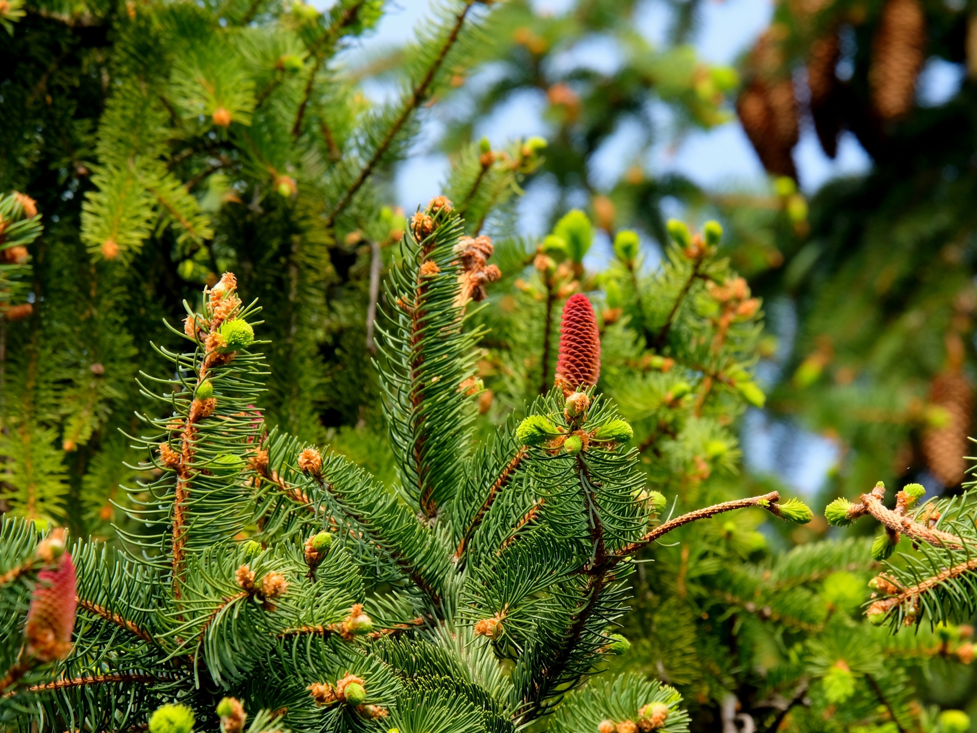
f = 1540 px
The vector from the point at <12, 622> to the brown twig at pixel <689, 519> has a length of 31.4 cm.
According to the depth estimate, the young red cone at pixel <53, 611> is 65.6 cm from the camera.
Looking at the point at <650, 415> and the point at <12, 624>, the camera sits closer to the point at <12, 624>.
